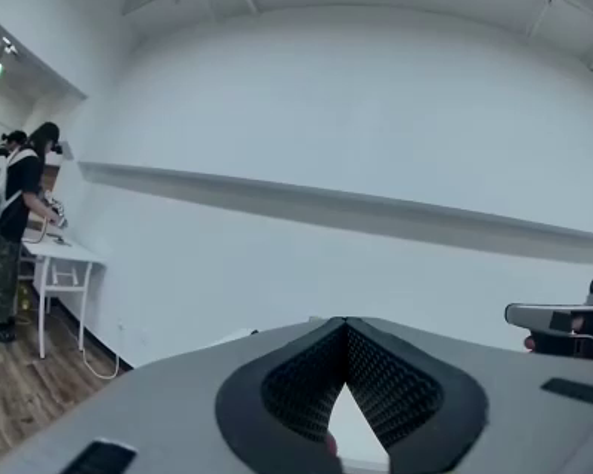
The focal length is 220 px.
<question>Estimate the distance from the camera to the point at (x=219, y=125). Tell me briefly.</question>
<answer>I'd say 1.29m.</answer>
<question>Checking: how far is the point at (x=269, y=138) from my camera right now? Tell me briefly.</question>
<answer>Around 1.17m.</answer>
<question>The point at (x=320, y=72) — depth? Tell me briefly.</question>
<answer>1.15m.</answer>
